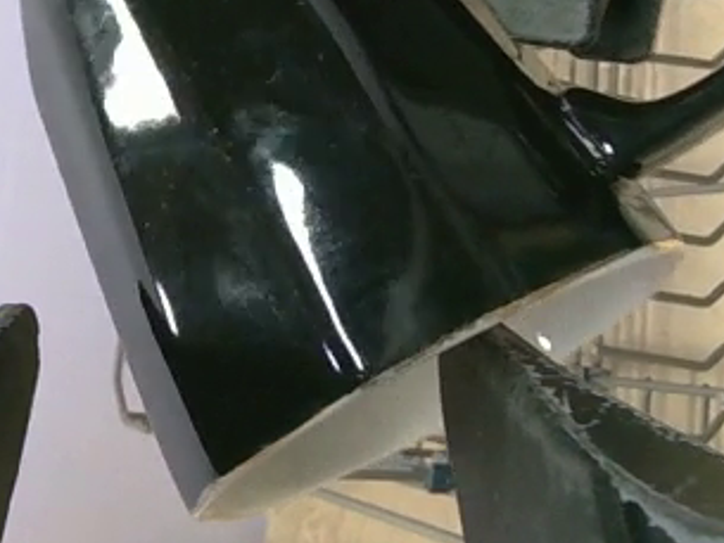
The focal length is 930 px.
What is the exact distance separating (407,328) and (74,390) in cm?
57.7

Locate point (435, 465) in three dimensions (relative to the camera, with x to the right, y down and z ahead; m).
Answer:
(0.036, 0.098, 0.489)

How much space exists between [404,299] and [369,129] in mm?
23

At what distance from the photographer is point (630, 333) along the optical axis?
1.607 feet

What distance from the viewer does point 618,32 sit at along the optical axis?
13.8 cm

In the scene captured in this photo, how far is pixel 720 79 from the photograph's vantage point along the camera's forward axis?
11.8cm

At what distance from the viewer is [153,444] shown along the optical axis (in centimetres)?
68.3

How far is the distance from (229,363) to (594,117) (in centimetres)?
6.0

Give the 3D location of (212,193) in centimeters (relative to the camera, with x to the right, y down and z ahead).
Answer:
(-2.0, -1.0, 12.1)

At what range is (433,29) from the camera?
5.03 inches

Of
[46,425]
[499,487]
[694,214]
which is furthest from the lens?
[46,425]

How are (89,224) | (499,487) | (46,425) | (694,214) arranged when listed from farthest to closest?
(46,425)
(694,214)
(89,224)
(499,487)

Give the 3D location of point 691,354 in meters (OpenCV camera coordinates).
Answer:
(0.157, 0.039, 0.462)

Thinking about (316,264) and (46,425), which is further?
(46,425)

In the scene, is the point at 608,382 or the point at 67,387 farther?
the point at 67,387

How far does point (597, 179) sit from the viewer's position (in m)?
0.13

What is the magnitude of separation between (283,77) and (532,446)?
0.06 metres

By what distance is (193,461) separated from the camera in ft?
0.41

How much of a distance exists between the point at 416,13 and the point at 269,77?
0.93 inches

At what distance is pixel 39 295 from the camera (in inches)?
24.58

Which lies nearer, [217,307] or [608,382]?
[217,307]

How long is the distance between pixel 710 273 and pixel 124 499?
0.43m

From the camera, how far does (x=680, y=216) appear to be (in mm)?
474
